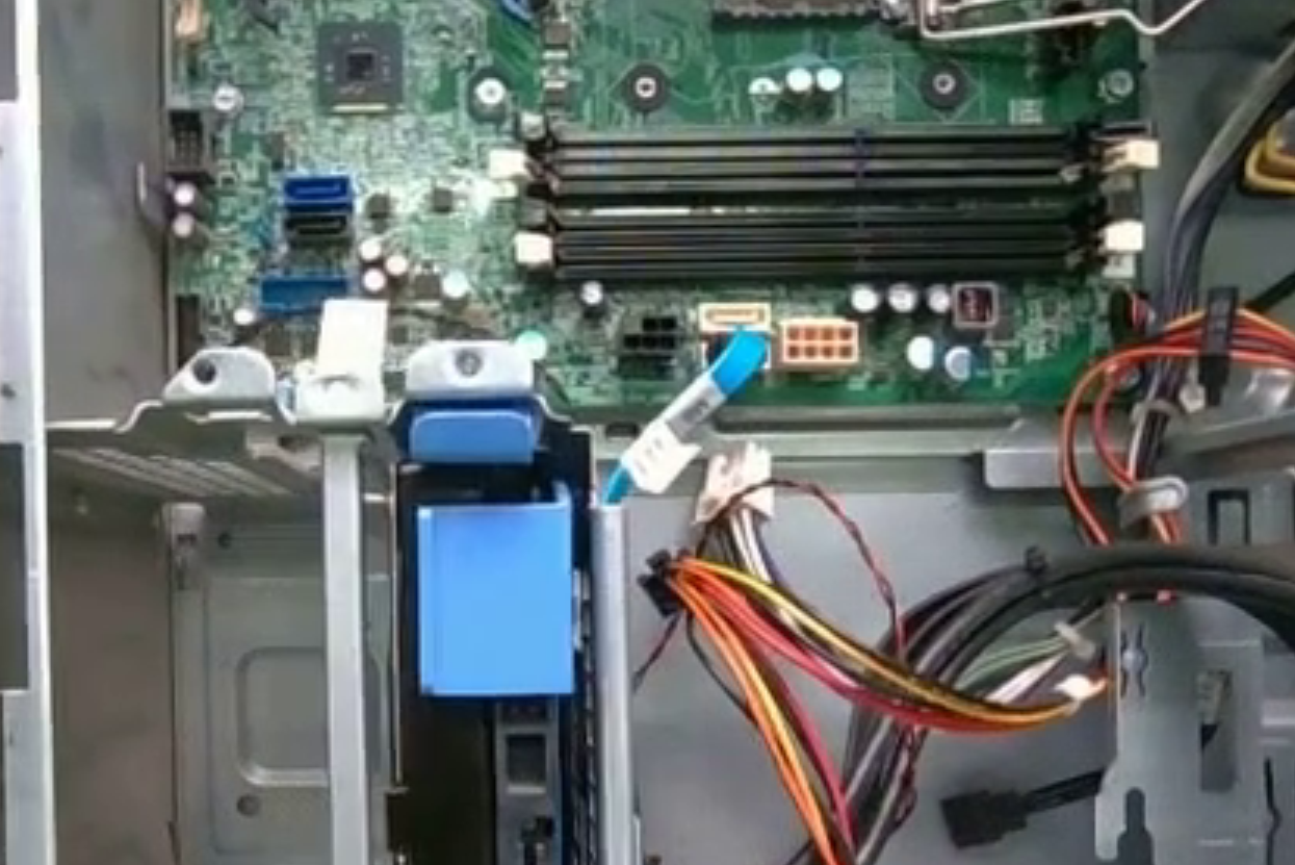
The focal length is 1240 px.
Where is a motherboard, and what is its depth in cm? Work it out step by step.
Location: (597, 98)
Endpoints: (170, 121), (1137, 121)
Apparent span = 1137 − 170 = 967 px
Real span ≈ 23.9 cm
Distance from the camera = focal length × real span ÷ apparent span = 1240 × 23.9 ÷ 967 = 30.6 cm
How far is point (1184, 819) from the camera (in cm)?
26.6
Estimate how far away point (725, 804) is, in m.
0.322
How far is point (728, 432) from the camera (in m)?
0.317
